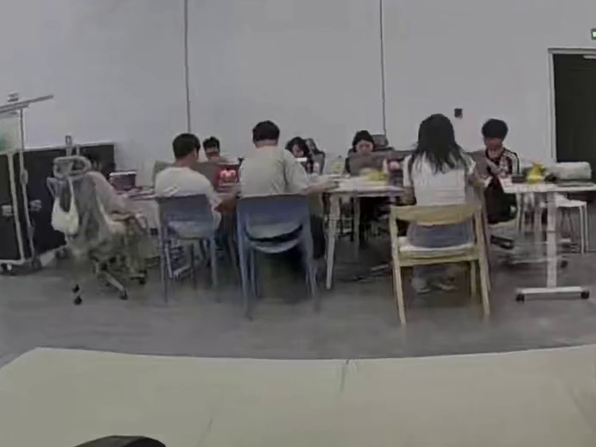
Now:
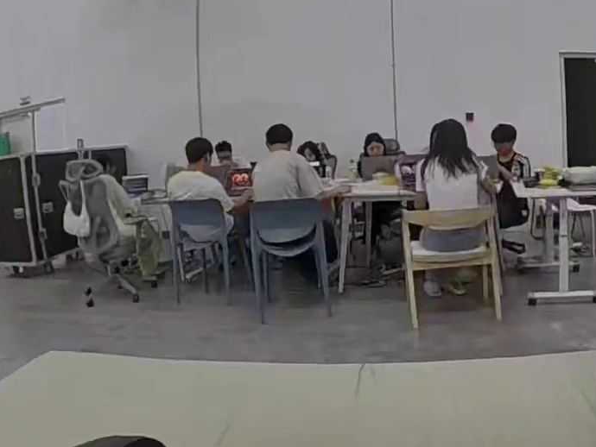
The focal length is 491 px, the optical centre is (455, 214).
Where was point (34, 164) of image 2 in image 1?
[22, 161]
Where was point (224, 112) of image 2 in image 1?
[211, 108]
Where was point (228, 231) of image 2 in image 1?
[215, 228]
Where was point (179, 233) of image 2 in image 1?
[166, 229]
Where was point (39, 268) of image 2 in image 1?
[27, 266]
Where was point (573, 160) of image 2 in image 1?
[561, 155]
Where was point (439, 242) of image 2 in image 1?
[426, 237]
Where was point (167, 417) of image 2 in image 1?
[156, 414]
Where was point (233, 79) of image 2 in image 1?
[221, 75]
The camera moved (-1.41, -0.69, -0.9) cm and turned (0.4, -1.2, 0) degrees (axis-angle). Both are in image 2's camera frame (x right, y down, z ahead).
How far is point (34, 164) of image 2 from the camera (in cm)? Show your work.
In image 1: (22, 161)
Lens distortion: too large to triangulate
Depth ≈ 388.2 cm
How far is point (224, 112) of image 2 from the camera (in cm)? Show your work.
In image 1: (211, 108)
Lens distortion: too large to triangulate
Depth ≈ 579.1 cm
